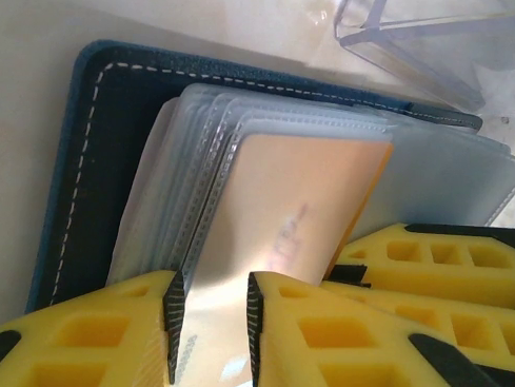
<question>Tell me the sideways offset of the card holder at [81, 188] relative to the end effector. Give it in cm. Reply in plain English.</question>
<answer>The left/right gap between the gripper fingers and the card holder at [81, 188] measures 2.4cm to the left.</answer>
